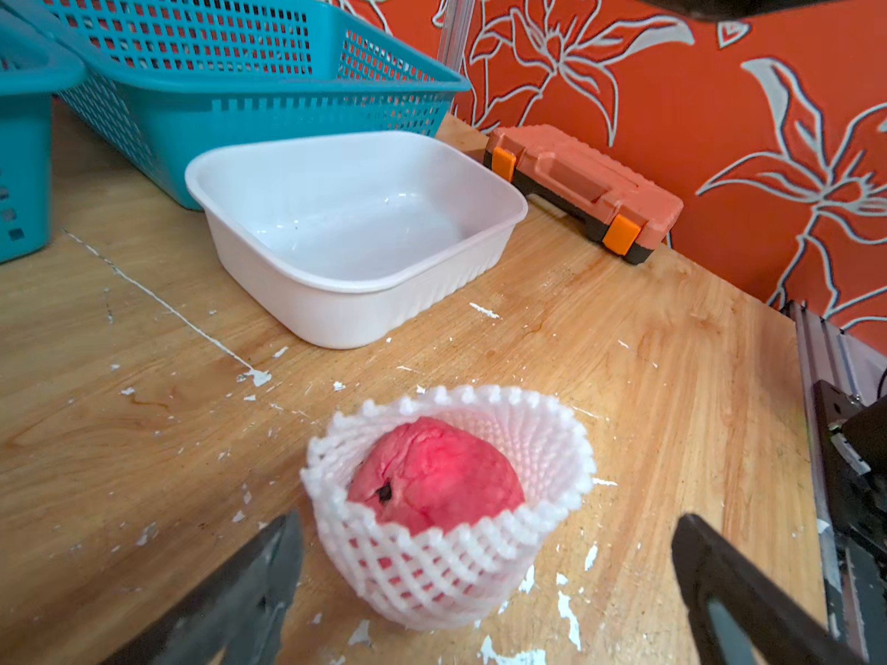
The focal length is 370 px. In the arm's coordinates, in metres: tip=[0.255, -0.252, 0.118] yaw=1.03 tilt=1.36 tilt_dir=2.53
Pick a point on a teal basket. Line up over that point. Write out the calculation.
Teal basket: at (193, 88)
Spot straight below the gripper: (420, 642)
Offset right in the image ≈ -0.184 m
Offset up in the image ≈ 0.210 m
Image right, in the arm's axes = (cos(yaw), sin(yaw)) = (cos(1.03), sin(1.03)) = (0.515, 0.857)
Image up, in the arm's axes = (-sin(yaw), cos(yaw)) = (-0.857, 0.515)
Move = offset right × image right + offset up × image up = -0.184 × (0.515, 0.857) + 0.210 × (-0.857, 0.515) = (-0.275, -0.050) m
Goal = tip + move = (0.255, -0.252) + (-0.275, -0.050) = (-0.020, -0.302) m
Distance to move = √((-0.275)² + (-0.050)²) = 0.280 m
Lined up before moving (within 0.02 m)? 0.280 ≥ 0.02, so no
